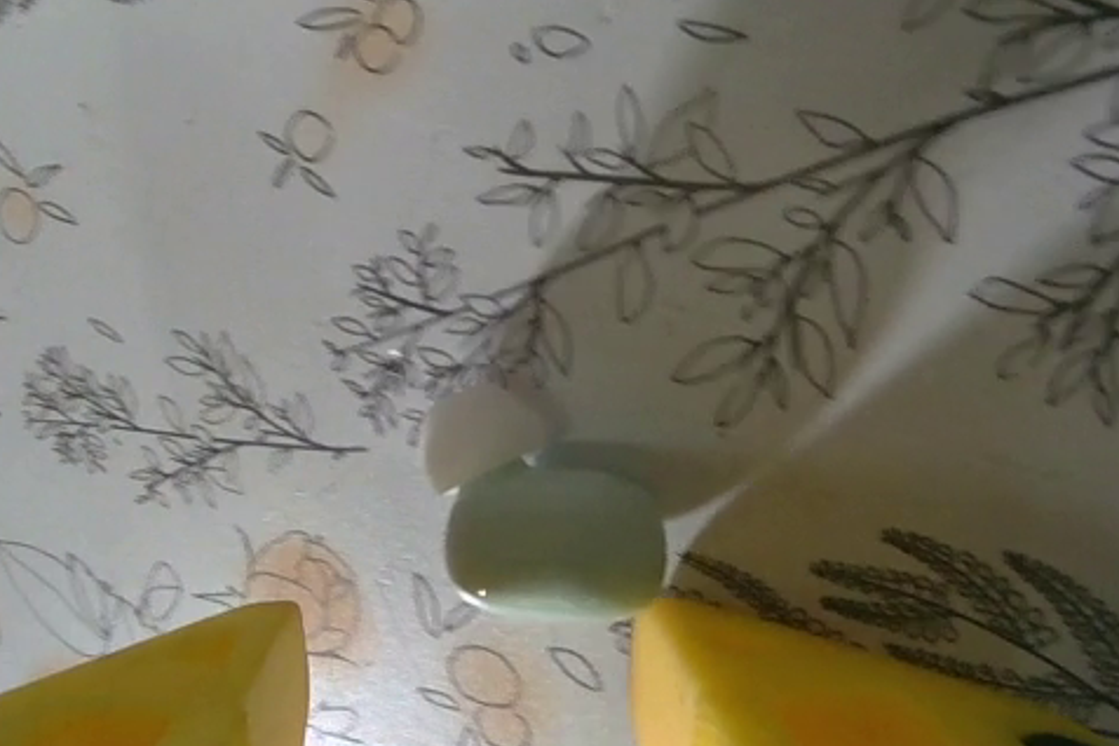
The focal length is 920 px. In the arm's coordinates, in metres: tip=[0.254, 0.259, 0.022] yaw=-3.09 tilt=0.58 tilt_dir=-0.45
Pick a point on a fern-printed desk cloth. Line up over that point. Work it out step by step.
Fern-printed desk cloth: pixel (195, 104)
Where the gripper would land: (511, 606)
Gap right in the image ≈ -0.039 m
Gap up in the image ≈ 0.056 m
Image right, in the arm's axes = (cos(yaw), sin(yaw)) = (cos(-3.09), sin(-3.09)) = (-0.999, -0.052)
Image up, in the arm's axes = (-sin(yaw), cos(yaw)) = (0.052, -0.999)
Move = gap right · image right + gap up · image up = -0.039 · (-0.999, -0.052) + 0.056 · (0.052, -0.999) = (0.042, -0.054) m
Target = tip + move = (0.254, 0.259) + (0.042, -0.054) = (0.296, 0.205) m
Length of the move = √(0.042² + (-0.054)²) = 0.068 m
Lined up to begin with (within 0.02 m)? 0.068 ≥ 0.02, so no
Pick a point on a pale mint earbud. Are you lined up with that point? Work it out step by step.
Pale mint earbud: pixel (554, 543)
Where the gripper would land: (511, 606)
Gap right in the image ≈ 0.010 m
Gap up in the image ≈ 0.014 m
Image right, in the arm's axes = (cos(yaw), sin(yaw)) = (cos(-3.09), sin(-3.09)) = (-0.999, -0.052)
Image up, in the arm's axes = (-sin(yaw), cos(yaw)) = (0.052, -0.999)
Move = gap right · image right + gap up · image up = 0.010 · (-0.999, -0.052) + 0.014 · (0.052, -0.999) = (-0.009, -0.015) m
Target = tip + move = (0.254, 0.259) + (-0.009, -0.015) = (0.245, 0.244) m
Length of the move = √((-0.009)² + (-0.015)²) = 0.017 m
Lined up (within 0.02 m)? 0.017 < 0.02, so yes
